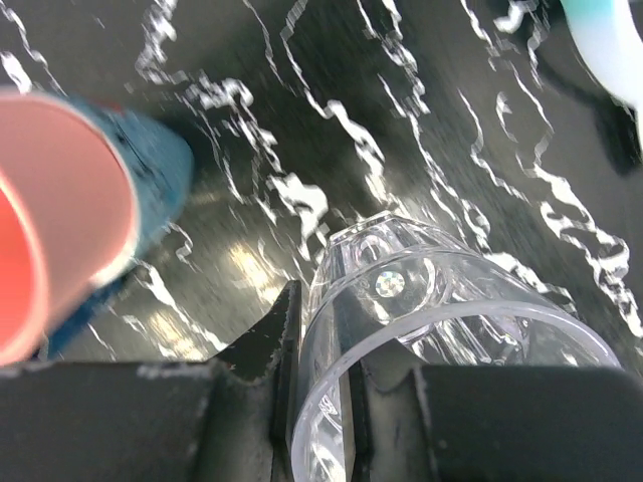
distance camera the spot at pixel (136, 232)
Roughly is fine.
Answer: Looks like 16 cm.
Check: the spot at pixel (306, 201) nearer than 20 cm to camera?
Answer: no
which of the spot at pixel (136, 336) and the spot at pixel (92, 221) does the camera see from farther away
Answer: Looks like the spot at pixel (136, 336).
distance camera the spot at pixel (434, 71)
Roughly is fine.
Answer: Roughly 23 cm.
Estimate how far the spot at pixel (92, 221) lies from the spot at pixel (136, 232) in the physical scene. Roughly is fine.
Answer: Roughly 3 cm in a straight line.
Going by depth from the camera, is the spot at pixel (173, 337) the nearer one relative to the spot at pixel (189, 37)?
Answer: no
